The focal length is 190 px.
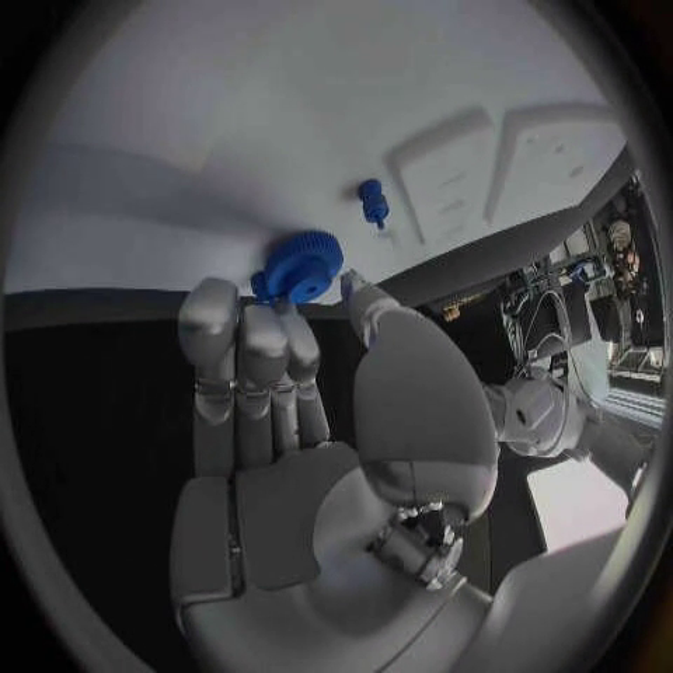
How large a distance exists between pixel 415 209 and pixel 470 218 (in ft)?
0.22

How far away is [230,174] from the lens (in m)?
0.06

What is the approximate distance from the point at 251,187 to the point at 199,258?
0.06 meters

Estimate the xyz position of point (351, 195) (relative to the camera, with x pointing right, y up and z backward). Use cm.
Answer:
(1.1, 6.2, -9.3)

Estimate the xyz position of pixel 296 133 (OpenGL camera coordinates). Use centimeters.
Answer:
(-1.3, 6.1, -5.5)

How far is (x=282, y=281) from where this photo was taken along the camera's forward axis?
0.13 meters

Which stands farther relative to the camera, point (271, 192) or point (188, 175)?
point (271, 192)

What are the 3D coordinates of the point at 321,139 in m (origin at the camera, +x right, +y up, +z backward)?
(-0.004, 0.062, -0.059)

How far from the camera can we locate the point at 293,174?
0.237 ft

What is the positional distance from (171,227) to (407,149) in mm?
119

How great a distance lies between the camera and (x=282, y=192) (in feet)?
0.26

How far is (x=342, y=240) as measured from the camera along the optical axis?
0.441 feet

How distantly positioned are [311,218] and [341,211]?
18mm

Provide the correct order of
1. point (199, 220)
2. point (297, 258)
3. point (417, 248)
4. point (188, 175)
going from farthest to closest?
point (417, 248)
point (297, 258)
point (199, 220)
point (188, 175)

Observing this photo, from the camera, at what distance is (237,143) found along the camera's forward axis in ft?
0.16

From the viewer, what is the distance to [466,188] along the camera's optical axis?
0.09 m

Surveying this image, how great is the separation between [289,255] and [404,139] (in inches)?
3.25

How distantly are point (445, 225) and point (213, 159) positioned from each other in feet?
0.52

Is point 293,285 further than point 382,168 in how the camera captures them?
Yes

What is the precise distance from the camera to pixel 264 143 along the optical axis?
0.178ft

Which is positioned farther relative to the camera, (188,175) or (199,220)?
(199,220)

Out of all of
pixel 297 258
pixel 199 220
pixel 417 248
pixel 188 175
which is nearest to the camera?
pixel 188 175

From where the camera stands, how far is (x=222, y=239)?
0.309 feet
